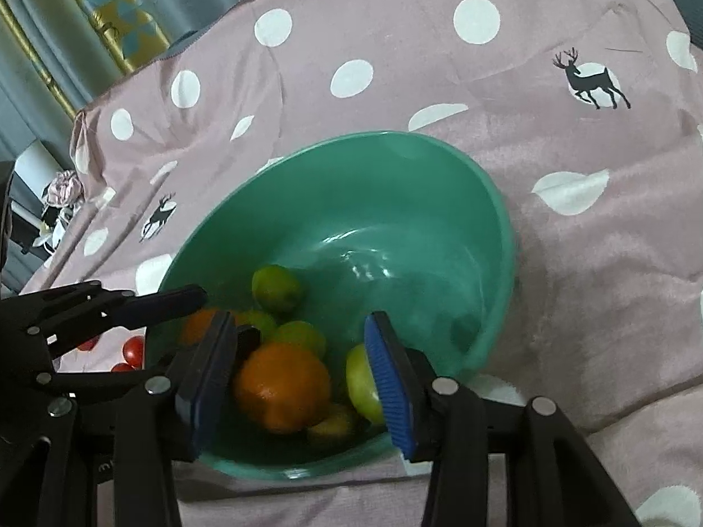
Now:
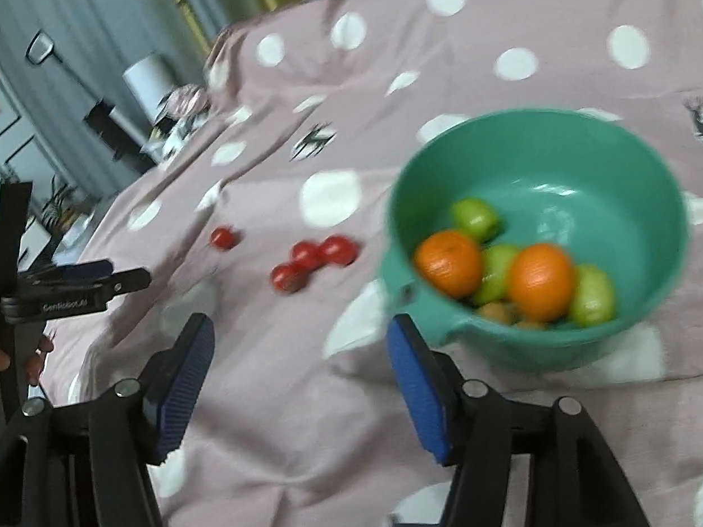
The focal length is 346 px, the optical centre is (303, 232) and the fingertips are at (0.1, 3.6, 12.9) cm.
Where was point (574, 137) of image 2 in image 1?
[377, 161]
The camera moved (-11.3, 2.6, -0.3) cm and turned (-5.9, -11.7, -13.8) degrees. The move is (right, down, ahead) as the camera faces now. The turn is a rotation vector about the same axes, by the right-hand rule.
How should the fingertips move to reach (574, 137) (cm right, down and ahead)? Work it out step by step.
Same point in image 1: (377, 161)
Lens distortion: too large to triangulate
Depth: about 20.5 cm
Right of the camera: about 21.6 cm
Down from the camera: about -7.6 cm
Offset = (right, down, depth) - fingertips = (21.6, -7.6, 20.5) - (0.1, 3.6, 12.9) = (21.5, -11.2, 7.6) cm
Is that point where the fingertips would close? no
